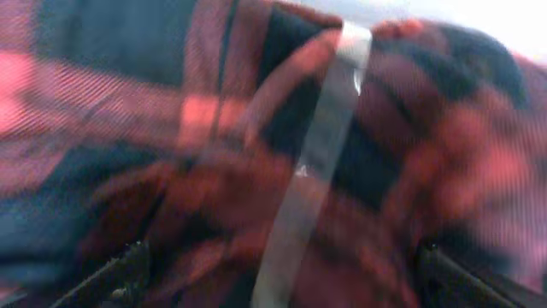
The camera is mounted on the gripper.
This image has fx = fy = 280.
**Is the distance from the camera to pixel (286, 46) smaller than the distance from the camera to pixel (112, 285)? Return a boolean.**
false

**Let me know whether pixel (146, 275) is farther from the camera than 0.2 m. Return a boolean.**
false

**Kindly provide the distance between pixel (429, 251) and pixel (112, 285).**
0.093 m

